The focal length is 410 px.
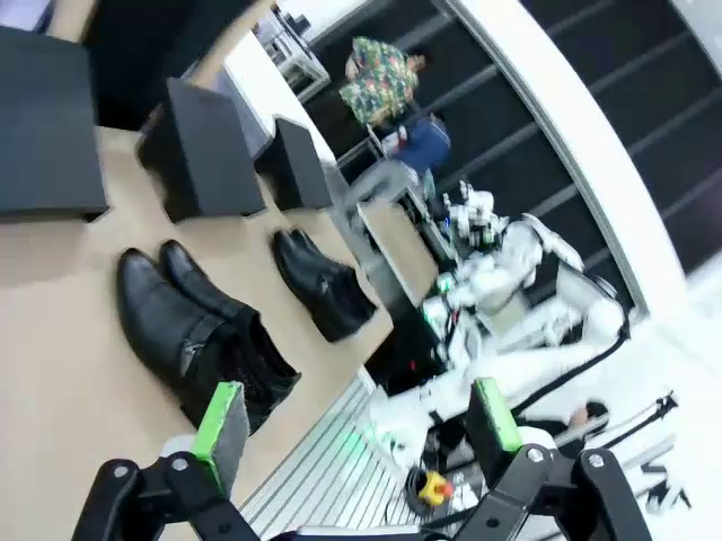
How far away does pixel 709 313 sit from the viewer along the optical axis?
124.93 inches

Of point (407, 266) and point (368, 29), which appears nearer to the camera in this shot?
point (407, 266)

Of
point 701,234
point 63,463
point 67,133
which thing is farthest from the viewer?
point 701,234

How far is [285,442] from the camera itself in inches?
22.45

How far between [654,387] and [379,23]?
534.0 cm

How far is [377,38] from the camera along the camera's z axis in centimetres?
480.0

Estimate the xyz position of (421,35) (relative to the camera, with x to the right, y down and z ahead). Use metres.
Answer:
(0.787, -3.126, 4.628)

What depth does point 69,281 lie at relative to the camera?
0.39 m

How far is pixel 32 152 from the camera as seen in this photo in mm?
320

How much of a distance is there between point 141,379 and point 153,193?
0.33 meters

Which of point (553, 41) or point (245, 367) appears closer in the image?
point (245, 367)

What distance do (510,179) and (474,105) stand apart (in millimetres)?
1024

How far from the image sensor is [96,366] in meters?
0.37

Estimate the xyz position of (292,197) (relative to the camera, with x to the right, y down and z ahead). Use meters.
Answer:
(-0.167, -0.195, 0.986)

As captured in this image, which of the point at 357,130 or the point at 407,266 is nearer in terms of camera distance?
the point at 407,266

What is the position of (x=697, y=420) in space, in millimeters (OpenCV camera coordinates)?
(2560, 1096, 2197)

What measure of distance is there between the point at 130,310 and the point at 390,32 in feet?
17.88

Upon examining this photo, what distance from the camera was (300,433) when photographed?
60.7cm

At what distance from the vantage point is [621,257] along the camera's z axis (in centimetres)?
417.6

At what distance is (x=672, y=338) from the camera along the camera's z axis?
3.38 metres

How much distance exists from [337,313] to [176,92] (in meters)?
0.52

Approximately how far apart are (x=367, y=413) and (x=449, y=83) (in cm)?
465.5

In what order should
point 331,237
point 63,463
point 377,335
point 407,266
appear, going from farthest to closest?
point 407,266
point 331,237
point 377,335
point 63,463
